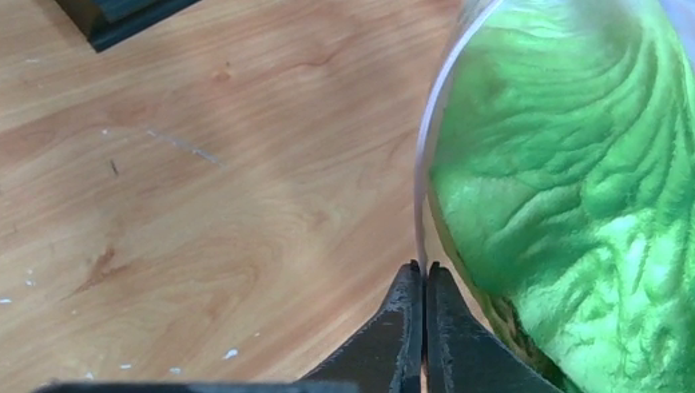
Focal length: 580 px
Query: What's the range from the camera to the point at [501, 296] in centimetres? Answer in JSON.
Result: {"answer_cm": 11.4}
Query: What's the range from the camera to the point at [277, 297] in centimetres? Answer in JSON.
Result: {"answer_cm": 30.9}
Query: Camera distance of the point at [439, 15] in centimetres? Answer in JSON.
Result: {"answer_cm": 39.5}
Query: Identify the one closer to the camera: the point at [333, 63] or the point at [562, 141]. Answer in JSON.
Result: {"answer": "point at [562, 141]"}
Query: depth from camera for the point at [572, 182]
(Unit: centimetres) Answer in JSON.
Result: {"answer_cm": 12.2}
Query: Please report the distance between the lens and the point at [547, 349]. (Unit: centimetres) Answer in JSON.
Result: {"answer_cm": 10.7}
